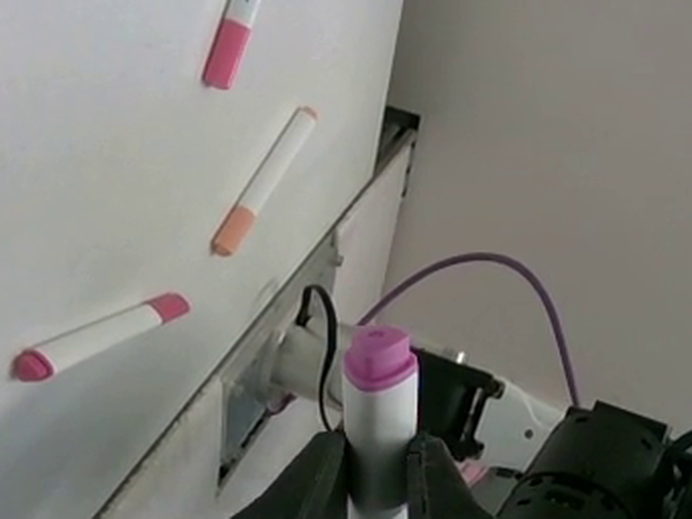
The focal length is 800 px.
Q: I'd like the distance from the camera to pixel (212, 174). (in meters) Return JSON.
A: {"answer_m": 0.429}
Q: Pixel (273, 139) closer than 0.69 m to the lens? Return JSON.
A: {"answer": true}
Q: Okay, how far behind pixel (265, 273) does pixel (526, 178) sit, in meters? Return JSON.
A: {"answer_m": 0.266}
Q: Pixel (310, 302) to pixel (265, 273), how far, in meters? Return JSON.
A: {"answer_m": 0.058}
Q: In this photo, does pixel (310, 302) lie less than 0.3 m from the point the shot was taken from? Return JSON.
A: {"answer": false}
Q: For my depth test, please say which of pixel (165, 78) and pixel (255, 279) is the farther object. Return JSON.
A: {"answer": "pixel (255, 279)"}
